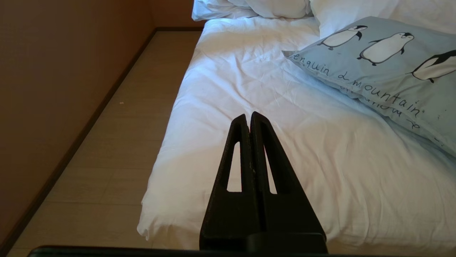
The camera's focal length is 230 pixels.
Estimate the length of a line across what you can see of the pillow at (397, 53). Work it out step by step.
Physical size: about 23.2 cm
Edges: (368, 106), (414, 25)
Apparent size = sqrt((414 - 368)^2 + (106 - 25)^2) = 93 px
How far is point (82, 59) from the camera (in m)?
1.346
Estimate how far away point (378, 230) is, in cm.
39.8
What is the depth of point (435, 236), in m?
0.392
